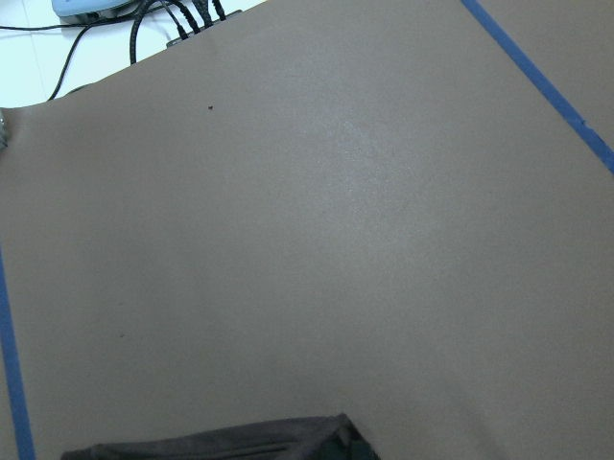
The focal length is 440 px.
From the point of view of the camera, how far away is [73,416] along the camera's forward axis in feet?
0.880

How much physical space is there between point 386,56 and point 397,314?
197 millimetres

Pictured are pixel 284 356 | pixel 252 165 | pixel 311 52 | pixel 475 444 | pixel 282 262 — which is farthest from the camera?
pixel 311 52

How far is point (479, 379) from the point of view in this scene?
0.798 feet

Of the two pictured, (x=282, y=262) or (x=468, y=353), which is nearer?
(x=468, y=353)

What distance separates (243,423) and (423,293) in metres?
0.129

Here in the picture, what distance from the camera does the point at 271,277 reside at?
283mm

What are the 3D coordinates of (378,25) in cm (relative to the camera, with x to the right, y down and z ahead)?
(5.5, -16.0, 34.9)

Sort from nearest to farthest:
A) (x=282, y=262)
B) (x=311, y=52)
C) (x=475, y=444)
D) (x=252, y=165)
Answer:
(x=475, y=444) < (x=282, y=262) < (x=252, y=165) < (x=311, y=52)

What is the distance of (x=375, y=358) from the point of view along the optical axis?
0.255 metres

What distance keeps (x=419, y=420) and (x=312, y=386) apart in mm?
61

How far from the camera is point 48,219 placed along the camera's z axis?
0.325 meters

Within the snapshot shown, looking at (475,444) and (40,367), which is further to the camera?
(40,367)

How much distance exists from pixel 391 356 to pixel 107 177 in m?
0.240

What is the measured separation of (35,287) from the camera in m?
0.305

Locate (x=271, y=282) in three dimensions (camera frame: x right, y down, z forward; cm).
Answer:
(-2.3, 3.4, 28.2)

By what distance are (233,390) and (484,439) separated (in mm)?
140

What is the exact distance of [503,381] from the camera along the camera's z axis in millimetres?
241

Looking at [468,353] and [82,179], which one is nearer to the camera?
[468,353]

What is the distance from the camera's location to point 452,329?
0.255 m

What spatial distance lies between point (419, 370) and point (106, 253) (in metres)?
0.220

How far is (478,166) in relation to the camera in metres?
0.291

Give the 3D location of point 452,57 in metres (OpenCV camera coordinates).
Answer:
(0.106, -0.127, 0.327)
